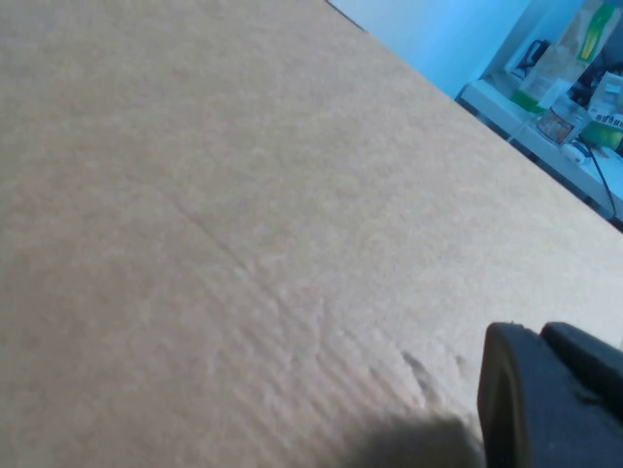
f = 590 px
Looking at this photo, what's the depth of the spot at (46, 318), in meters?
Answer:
Roughly 0.097 m from the viewpoint.
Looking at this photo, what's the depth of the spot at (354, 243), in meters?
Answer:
Roughly 0.145 m from the viewpoint.
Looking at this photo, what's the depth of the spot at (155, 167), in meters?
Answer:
Roughly 0.134 m from the viewpoint.
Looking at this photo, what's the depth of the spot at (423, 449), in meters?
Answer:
Roughly 0.111 m from the viewpoint.
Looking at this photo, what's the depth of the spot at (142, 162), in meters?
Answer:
Roughly 0.133 m from the viewpoint.
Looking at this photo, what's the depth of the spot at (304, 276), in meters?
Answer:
Roughly 0.129 m from the viewpoint.
